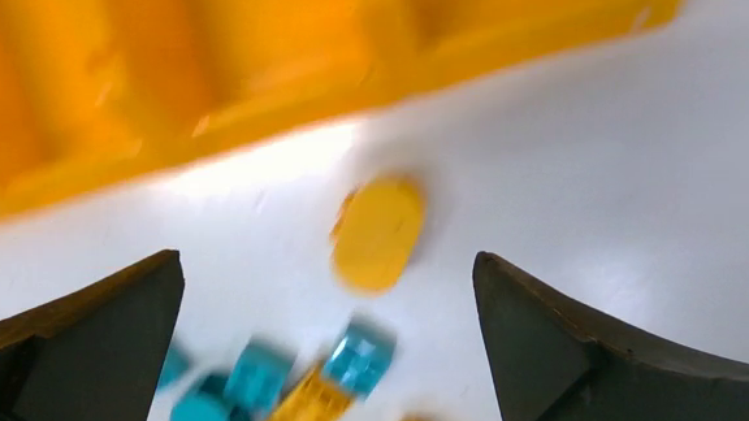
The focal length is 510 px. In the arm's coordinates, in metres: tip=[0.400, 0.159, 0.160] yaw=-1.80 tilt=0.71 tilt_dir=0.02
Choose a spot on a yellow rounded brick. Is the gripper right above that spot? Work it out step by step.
Yellow rounded brick: at (376, 233)
Spot straight below the gripper: (381, 197)
Error right in the image ≈ -0.003 m
Error up in the image ≈ -0.018 m
Image right, in the arm's axes = (cos(yaw), sin(yaw)) = (cos(-1.80), sin(-1.80)) = (-0.227, -0.974)
Image up, in the arm's axes = (-sin(yaw), cos(yaw)) = (0.974, -0.227)
Move = error right · image right + error up · image up = -0.003 · (-0.227, -0.974) + (-0.018) · (0.974, -0.227) = (-0.017, 0.007) m
Goal = tip + move = (0.400, 0.159) + (-0.017, 0.007) = (0.383, 0.166) m
Distance to move = √((-0.017)² + 0.007²) = 0.018 m
Lined up (within 0.02 m)? 0.018 < 0.02, so yes
